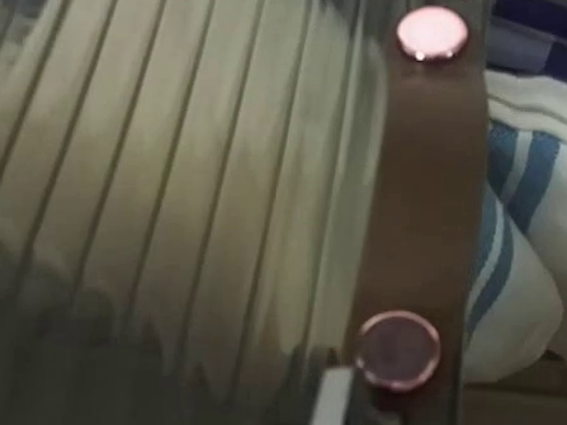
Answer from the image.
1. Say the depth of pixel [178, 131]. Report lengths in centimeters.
Approximately 22.7 cm.
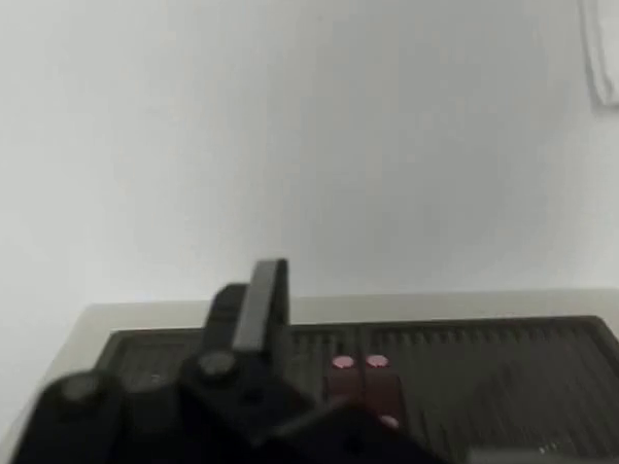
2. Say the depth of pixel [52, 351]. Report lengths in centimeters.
Approximately 69.7 cm.
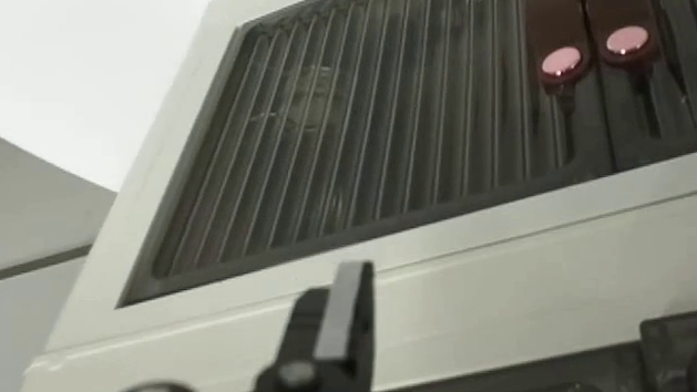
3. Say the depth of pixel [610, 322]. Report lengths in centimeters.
Approximately 21.0 cm.
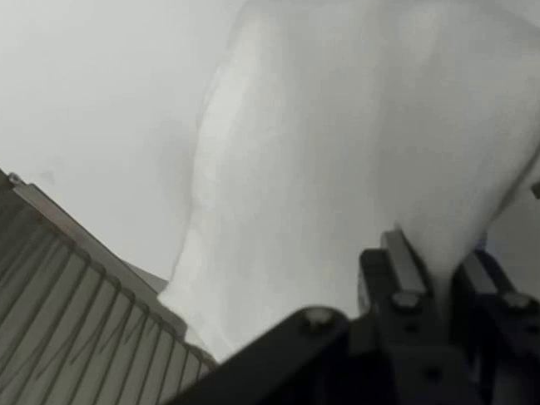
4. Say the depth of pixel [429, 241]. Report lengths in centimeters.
Approximately 14.9 cm.
